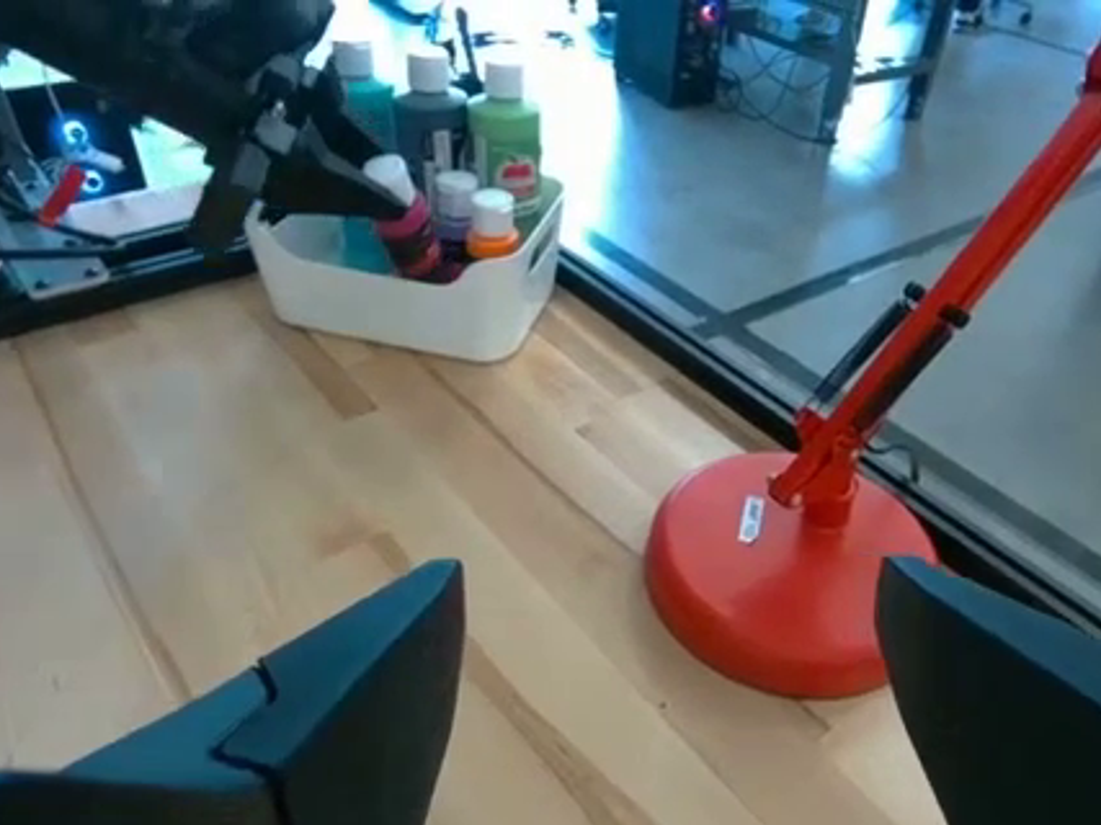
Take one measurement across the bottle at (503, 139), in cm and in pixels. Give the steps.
Physical size ≈ 4.3 cm
Edge pixels: (473, 139), (540, 139)
Apparent size = 540 − 473 = 67 px
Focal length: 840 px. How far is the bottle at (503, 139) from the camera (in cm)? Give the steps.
Depth = focal length × physical size ÷ apparent size = 840 × 4.3 ÷ 67 = 53.9 cm
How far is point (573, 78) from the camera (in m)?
3.690
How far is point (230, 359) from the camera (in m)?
0.550
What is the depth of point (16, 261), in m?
0.573
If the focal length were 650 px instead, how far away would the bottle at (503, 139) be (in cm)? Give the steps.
Depth = focal length × physical size ÷ apparent size = 650 × 4.3 ÷ 67 = 41.7 cm
